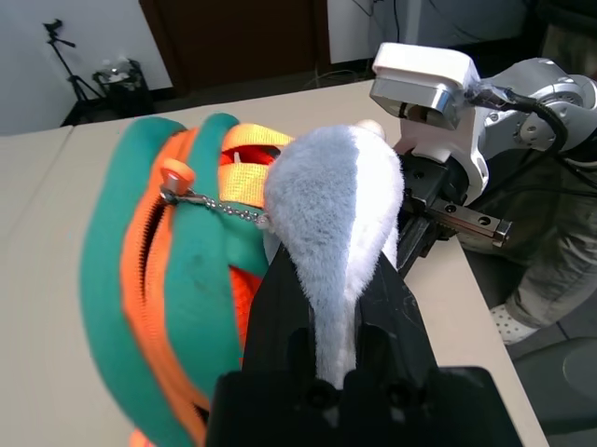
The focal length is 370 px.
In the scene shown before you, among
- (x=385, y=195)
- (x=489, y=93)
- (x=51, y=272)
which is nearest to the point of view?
(x=385, y=195)

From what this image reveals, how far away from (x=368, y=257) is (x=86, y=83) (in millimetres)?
2598

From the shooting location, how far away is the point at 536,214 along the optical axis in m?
1.121

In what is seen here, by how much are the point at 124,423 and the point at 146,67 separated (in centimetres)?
228.8

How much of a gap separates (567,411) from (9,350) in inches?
24.32

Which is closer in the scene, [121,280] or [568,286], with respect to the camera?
[121,280]

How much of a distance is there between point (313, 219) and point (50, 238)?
0.518 metres

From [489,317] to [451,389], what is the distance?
1.107 feet

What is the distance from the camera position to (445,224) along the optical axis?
0.213 meters

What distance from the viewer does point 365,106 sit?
63.1 centimetres

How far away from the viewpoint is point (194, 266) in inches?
5.51

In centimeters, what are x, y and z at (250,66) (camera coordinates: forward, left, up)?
(225.1, 30.7, 98.4)

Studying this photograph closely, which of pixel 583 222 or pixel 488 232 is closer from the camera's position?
pixel 488 232

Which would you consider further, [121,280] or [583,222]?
[583,222]

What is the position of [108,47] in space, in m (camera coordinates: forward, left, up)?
(2.059, 1.087, 1.018)

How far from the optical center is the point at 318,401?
0.062 m

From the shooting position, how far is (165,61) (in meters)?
2.142

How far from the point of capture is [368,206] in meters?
0.100

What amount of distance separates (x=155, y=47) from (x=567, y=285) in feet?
7.387

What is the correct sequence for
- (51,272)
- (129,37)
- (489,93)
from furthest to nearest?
(129,37) → (51,272) → (489,93)

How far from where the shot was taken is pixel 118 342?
13.7 cm

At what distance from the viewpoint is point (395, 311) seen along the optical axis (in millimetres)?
84

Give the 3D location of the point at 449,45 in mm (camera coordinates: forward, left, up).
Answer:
(2299, -938, 1144)
